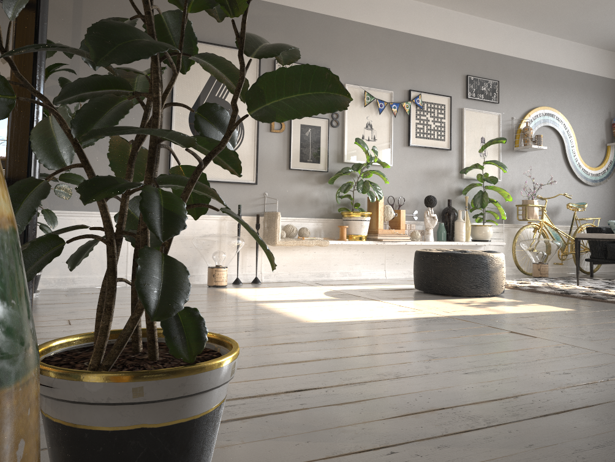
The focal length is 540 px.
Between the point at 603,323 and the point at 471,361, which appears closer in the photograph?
the point at 471,361

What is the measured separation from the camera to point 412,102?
574cm

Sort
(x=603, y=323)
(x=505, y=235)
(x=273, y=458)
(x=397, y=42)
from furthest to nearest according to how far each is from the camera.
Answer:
1. (x=505, y=235)
2. (x=397, y=42)
3. (x=603, y=323)
4. (x=273, y=458)

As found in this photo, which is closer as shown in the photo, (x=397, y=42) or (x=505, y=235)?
(x=397, y=42)

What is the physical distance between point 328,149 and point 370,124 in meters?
0.57

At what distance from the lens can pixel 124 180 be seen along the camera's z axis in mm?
894

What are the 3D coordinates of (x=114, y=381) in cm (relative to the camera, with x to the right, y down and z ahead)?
(-28, 22, 81)

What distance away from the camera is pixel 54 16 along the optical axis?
4158mm

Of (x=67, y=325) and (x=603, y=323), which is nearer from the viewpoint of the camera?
(x=67, y=325)

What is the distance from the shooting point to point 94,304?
3454 millimetres

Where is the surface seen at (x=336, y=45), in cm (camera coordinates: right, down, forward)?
(29, -186, 532)

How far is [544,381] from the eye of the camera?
1.90m

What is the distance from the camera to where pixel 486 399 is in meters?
1.70

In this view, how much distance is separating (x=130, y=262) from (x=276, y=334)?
2266mm

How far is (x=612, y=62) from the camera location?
24.0ft

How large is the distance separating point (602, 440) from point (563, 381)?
54cm

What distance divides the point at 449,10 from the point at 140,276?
6.09 meters

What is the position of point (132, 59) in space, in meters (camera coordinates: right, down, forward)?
(-0.24, -0.24, 0.74)

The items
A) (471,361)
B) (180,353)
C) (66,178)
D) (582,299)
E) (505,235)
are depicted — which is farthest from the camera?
(505,235)

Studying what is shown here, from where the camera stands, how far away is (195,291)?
13.8 feet

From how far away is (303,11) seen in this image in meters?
5.15

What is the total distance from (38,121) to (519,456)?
1.41 metres

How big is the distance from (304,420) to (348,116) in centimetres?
424
